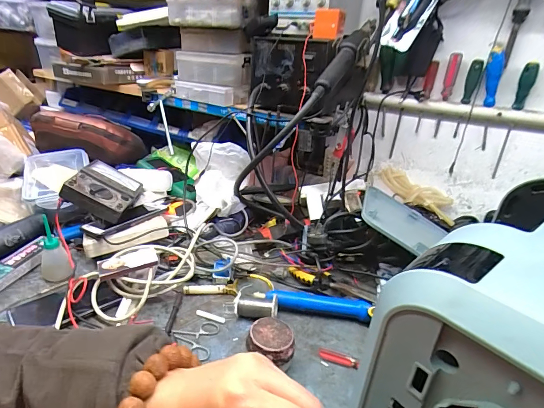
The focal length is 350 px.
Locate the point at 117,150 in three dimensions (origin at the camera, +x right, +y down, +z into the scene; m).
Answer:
(-0.403, -0.138, 0.890)

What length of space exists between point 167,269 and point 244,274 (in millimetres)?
143

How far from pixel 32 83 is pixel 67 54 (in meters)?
0.433

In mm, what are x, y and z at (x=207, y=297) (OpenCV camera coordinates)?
(-110, 158, 591)

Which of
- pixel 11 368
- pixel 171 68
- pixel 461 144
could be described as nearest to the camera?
pixel 11 368

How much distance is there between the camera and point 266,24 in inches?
25.69

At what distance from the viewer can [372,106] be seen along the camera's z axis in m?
0.874

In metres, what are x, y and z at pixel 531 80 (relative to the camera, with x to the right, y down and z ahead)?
(0.488, -0.234, 0.719)

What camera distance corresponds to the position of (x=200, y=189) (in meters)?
0.735

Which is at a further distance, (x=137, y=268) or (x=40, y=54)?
(x=40, y=54)

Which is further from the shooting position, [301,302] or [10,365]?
[301,302]

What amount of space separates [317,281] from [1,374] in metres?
0.451

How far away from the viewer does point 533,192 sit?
41.8cm

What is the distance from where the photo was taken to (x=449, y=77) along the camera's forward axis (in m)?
0.780

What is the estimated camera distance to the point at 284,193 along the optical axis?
91.1 cm

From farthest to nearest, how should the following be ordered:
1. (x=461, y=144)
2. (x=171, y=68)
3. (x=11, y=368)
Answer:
(x=171, y=68) → (x=461, y=144) → (x=11, y=368)

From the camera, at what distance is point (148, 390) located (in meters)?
0.252

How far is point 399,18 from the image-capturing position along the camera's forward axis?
69.3 centimetres

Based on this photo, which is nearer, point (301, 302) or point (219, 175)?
point (301, 302)

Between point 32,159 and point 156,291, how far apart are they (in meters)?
0.544

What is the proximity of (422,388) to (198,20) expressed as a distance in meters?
0.698

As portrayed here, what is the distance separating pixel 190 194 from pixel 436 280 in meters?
0.689

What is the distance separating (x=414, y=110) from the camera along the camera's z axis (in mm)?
846
